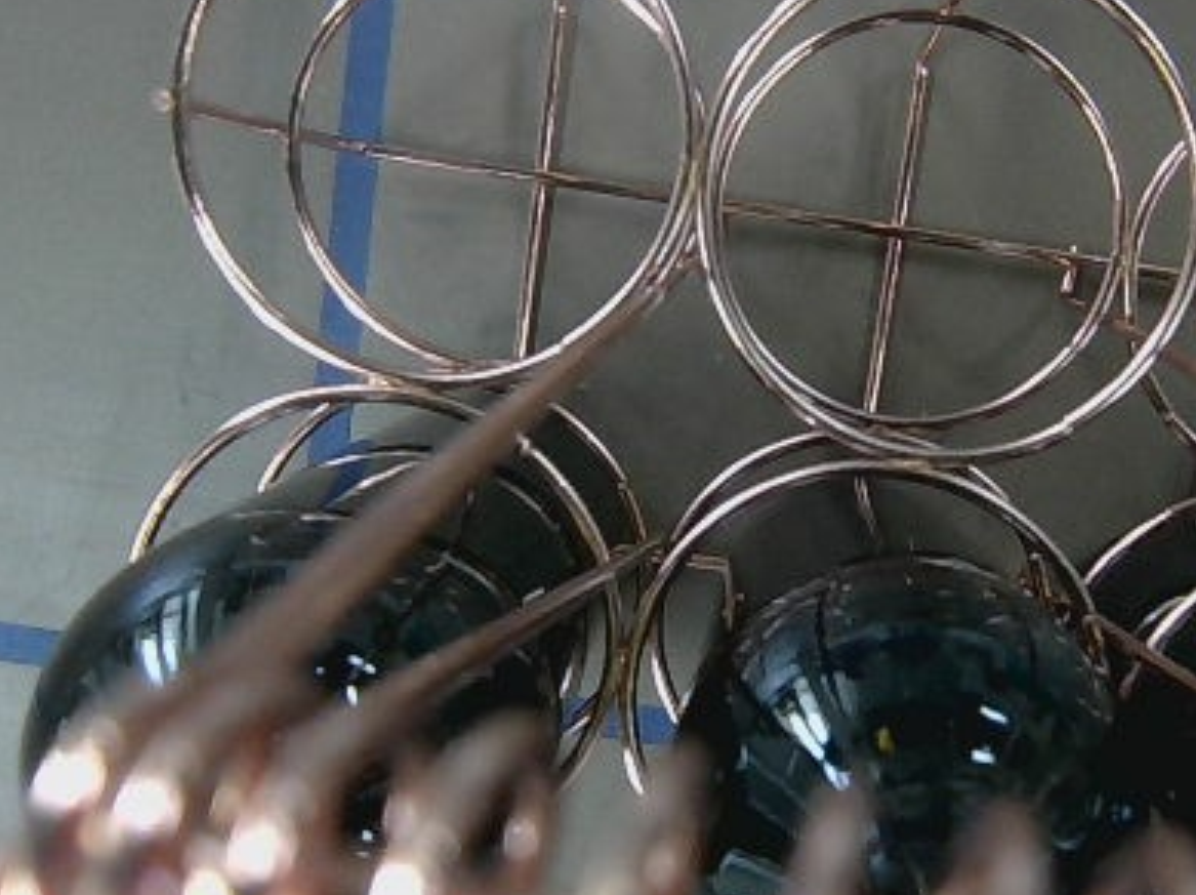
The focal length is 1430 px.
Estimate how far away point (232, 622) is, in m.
0.197
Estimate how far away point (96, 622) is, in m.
0.205
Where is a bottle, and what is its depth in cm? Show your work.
Position in the image: (917, 678)
Edge pixels: (704, 844), (1081, 649)
Apparent size = sqrt((1081 - 704)**2 + (844 - 649)**2) = 424 px
Real size ~ 6.1 cm
Depth = focal length * real size / apparent size = 1430 * 6.1 / 424 = 20.6 cm
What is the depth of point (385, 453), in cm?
27.8
